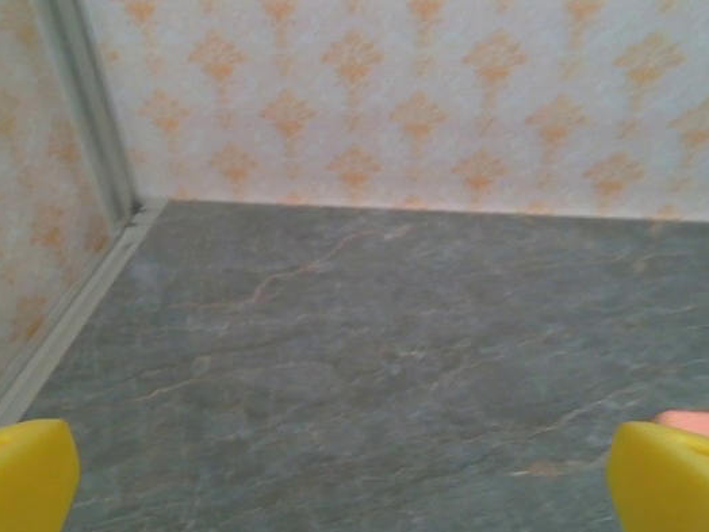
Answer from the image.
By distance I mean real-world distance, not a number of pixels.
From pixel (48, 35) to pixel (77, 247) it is 23 cm.
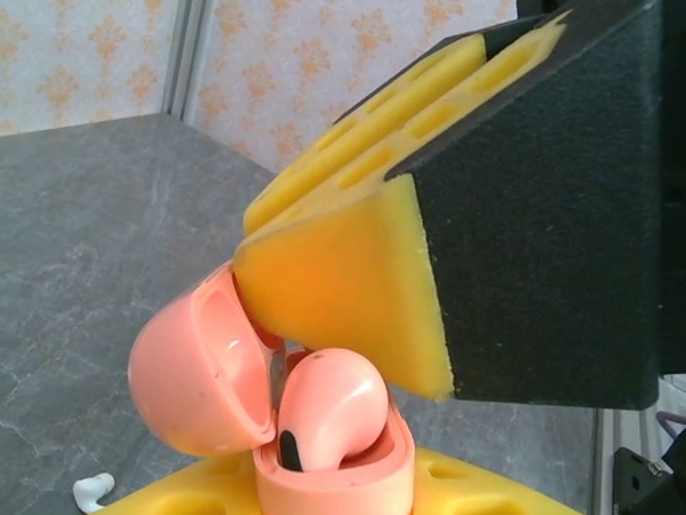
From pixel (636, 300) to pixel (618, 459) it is 50 cm.
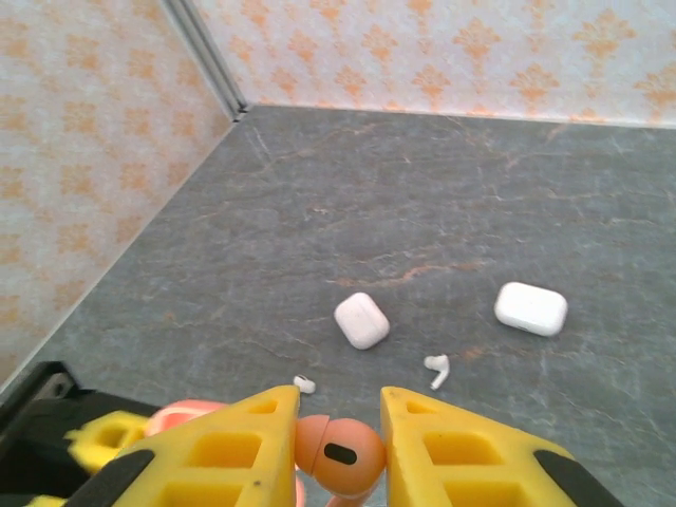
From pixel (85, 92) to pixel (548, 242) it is 69 cm.
